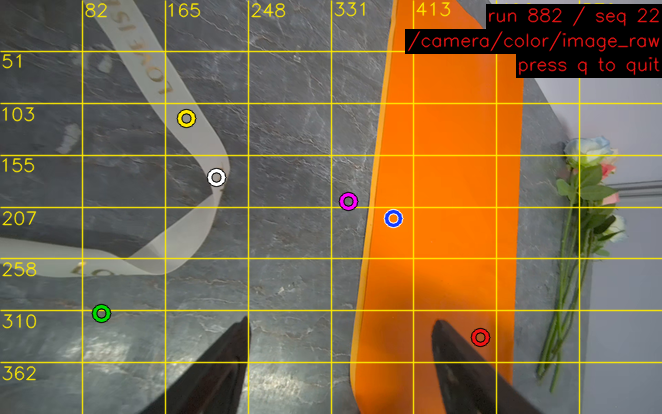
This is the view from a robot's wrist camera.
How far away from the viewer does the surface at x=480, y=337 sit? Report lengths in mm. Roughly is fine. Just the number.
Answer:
327
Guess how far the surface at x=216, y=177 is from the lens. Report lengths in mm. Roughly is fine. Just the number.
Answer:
161
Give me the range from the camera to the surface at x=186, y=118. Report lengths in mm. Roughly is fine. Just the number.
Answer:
165
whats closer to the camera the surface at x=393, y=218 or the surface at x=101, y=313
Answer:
surface at x=101, y=313
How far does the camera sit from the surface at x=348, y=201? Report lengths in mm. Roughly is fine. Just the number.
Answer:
231
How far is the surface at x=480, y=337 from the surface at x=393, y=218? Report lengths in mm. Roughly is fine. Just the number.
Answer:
223
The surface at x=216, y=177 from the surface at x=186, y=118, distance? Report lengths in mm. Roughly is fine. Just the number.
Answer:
46
